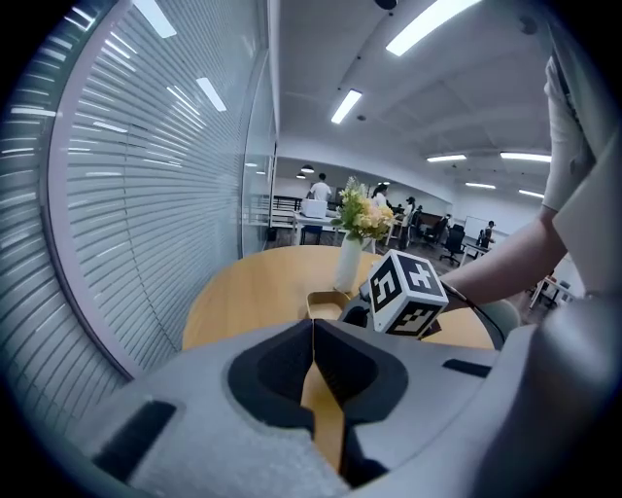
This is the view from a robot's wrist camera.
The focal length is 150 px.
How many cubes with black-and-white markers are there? One
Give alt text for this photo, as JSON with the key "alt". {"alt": "Fisheye view over a gripper toward a wooden table with a vase of flowers, in an office with people in the background"}
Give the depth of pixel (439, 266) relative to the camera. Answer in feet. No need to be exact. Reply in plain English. By my estimate, pixel (439, 266) is 10 feet from the camera.
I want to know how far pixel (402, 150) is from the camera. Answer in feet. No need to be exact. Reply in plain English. Pixel (402, 150) has a depth from the camera of 13 feet.
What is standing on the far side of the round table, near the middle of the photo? A white vase of flowers
